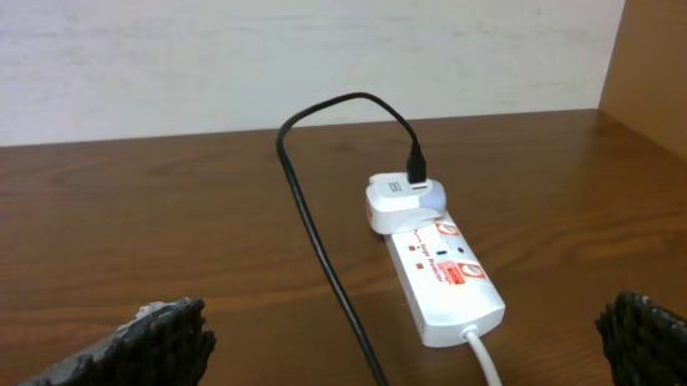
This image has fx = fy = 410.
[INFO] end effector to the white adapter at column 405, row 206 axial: 240 millimeters
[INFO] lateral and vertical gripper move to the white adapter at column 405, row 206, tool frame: 7 millimeters right, 88 millimeters down
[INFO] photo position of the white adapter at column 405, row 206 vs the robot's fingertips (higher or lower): higher
